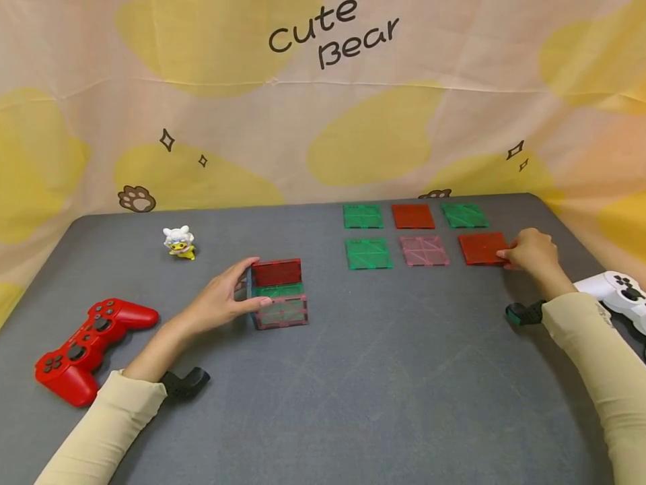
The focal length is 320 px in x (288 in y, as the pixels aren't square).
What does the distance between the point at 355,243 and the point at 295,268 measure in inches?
6.33

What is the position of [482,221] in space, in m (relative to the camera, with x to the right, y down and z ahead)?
(0.320, -0.048, 0.655)

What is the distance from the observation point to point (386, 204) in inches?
27.32

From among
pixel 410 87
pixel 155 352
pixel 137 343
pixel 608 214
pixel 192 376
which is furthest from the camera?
pixel 608 214

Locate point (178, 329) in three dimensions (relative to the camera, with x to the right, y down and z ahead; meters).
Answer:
(-0.178, 0.119, 0.384)

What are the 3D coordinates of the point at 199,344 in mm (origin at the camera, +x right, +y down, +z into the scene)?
(-181, 166, 459)

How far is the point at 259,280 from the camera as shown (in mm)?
520

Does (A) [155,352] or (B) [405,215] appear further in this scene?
(B) [405,215]

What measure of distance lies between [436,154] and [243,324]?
1.611 feet

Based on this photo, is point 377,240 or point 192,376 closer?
point 192,376

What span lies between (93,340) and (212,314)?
18.2 centimetres

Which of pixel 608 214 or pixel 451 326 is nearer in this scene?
pixel 451 326

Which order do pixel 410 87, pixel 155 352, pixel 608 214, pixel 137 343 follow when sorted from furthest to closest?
pixel 608 214 > pixel 410 87 > pixel 137 343 > pixel 155 352

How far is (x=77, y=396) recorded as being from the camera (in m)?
0.395

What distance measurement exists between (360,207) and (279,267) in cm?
27.7

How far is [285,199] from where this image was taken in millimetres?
689

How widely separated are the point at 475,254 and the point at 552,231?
186mm

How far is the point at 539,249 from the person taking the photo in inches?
18.69

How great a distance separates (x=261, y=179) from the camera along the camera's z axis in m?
0.642

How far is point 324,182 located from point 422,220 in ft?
0.716

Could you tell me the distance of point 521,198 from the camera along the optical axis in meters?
0.712

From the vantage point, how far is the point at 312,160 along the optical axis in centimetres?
61.8

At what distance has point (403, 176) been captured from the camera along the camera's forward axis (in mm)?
660
